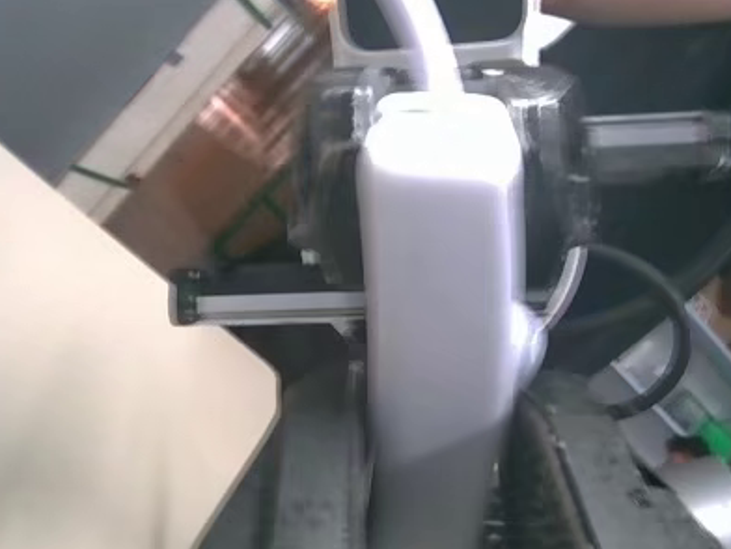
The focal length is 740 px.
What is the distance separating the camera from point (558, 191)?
0.330ft

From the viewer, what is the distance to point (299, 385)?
3.12 inches

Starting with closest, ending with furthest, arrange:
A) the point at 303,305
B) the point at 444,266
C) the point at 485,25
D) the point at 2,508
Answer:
the point at 444,266
the point at 303,305
the point at 485,25
the point at 2,508

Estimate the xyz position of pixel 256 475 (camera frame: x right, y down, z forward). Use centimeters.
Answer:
(-1.0, 1.9, 6.8)

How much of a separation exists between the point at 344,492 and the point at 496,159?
3.6 centimetres

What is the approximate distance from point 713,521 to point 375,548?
0.239 meters

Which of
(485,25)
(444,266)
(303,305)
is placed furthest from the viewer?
(485,25)

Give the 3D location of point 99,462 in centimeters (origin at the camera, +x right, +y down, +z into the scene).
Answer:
(-12.7, 9.0, 34.8)

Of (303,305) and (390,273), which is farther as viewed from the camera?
(303,305)

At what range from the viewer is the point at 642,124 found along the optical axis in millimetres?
139

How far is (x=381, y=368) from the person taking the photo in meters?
0.078

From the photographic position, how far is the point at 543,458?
7.2 centimetres

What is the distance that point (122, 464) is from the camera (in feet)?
1.181

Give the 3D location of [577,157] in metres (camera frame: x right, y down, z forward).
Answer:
(0.030, -0.017, 0.107)

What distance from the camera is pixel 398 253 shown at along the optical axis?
0.250 ft

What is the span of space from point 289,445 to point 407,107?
1.55 inches

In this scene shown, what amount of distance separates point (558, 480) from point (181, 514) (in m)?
0.331

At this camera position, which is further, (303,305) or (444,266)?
(303,305)

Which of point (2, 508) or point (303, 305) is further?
point (2, 508)

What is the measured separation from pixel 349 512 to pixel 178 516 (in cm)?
32.6

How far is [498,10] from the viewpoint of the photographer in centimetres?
15.6

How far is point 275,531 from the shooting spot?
6.2cm
